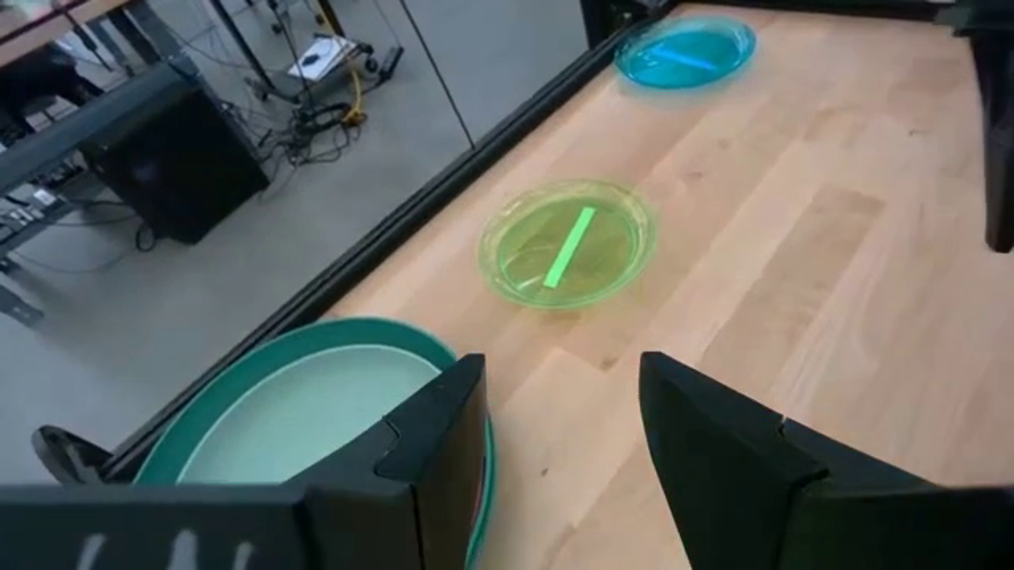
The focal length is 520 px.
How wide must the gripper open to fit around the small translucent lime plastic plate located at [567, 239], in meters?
My estimate is 0.159 m.
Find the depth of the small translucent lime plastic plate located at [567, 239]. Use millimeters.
Roughly 468 mm from the viewpoint.
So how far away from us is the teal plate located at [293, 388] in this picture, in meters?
That's 0.393 m.
